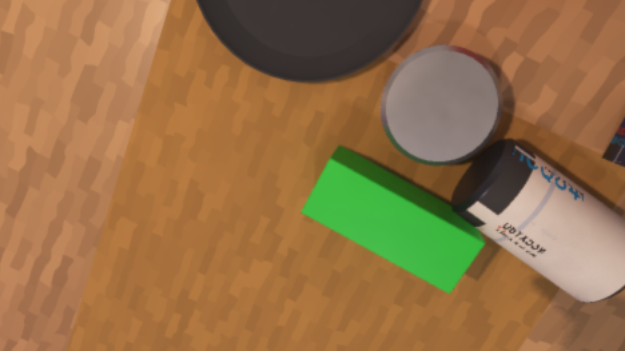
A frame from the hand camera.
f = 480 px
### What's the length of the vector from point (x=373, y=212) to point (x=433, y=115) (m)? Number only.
0.08

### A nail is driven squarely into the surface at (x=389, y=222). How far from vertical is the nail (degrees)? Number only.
0

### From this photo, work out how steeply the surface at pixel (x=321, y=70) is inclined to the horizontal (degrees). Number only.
32

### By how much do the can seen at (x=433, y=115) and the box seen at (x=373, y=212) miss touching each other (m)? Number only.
0.02

